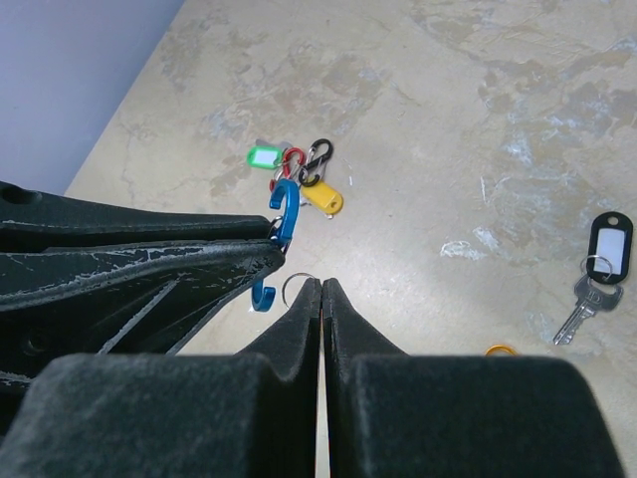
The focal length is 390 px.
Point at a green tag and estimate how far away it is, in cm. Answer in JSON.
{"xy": [262, 156], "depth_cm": 41.2}
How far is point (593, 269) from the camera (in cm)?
24.9
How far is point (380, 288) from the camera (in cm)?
31.7
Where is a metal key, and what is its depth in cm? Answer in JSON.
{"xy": [593, 301], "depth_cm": 24.7}
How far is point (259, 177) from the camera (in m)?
0.41
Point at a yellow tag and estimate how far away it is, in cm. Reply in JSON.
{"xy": [321, 194], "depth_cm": 36.3}
